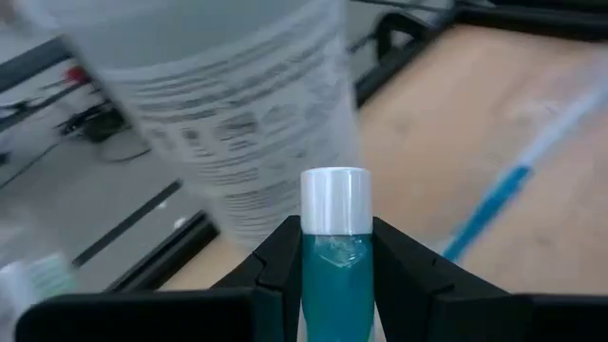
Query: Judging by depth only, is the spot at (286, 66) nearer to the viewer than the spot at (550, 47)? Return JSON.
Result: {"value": true}
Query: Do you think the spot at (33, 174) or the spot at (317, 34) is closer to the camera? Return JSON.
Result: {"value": "spot at (317, 34)"}
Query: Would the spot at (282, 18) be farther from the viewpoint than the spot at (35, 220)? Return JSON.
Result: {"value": false}
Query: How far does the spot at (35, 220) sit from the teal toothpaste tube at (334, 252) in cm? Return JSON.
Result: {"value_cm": 216.2}
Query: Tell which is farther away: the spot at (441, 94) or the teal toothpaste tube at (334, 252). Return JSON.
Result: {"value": "spot at (441, 94)"}
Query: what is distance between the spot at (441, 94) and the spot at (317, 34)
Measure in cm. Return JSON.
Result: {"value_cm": 26.9}
